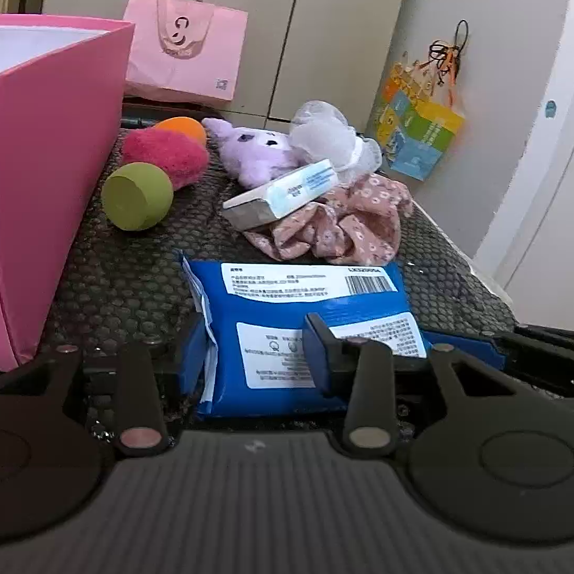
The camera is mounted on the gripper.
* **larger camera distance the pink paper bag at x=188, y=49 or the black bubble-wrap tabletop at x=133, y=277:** pink paper bag
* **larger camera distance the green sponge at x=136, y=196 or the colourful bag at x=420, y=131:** colourful bag
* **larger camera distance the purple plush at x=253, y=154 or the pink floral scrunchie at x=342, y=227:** purple plush
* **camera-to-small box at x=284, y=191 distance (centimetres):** 23.6
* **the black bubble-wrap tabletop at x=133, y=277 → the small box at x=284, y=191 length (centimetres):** 10.3
